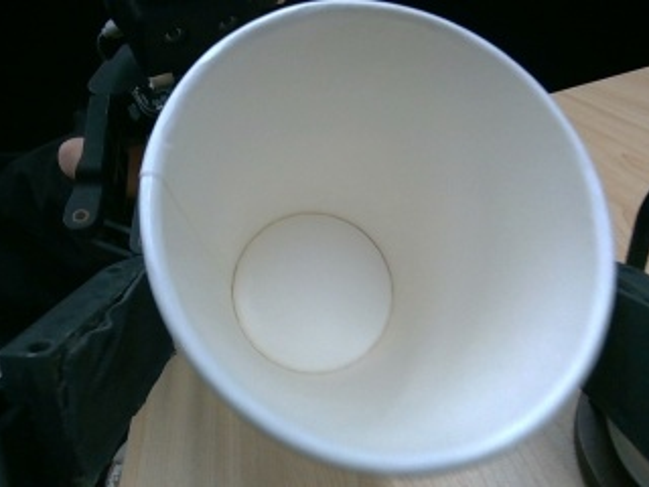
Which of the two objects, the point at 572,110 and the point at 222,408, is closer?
the point at 222,408

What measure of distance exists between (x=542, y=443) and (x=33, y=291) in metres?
0.315

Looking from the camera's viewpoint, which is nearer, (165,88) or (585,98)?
(165,88)

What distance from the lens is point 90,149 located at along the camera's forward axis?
0.141m

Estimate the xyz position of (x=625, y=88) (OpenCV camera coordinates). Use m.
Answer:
(0.332, -0.171, 0.483)

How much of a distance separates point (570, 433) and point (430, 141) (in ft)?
0.594

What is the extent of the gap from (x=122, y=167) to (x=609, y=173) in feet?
1.210

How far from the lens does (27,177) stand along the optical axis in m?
0.256

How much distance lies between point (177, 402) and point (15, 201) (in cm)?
15.5

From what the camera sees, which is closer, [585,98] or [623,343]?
[623,343]

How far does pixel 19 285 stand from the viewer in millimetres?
289

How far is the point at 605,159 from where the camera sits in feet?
1.235

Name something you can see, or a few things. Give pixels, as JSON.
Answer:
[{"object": "cup", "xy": [372, 234]}]

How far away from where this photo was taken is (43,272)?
286 mm

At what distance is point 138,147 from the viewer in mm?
166

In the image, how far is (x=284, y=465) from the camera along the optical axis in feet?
0.712

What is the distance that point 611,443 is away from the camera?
18.5cm

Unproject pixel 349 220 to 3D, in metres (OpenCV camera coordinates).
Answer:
(0.007, -0.006, 0.122)
